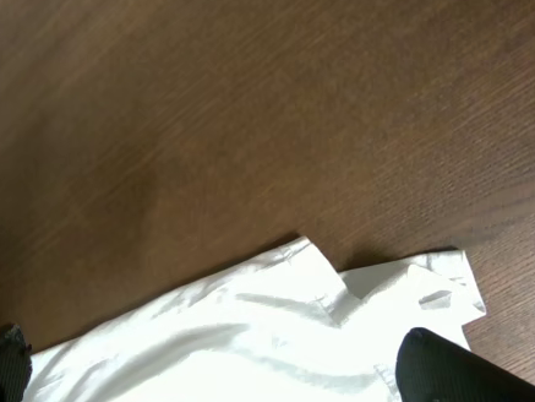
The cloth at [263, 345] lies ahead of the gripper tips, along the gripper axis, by 13.6 cm.
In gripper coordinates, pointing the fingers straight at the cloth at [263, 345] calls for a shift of 3.4 cm to the right and 13.3 cm down.
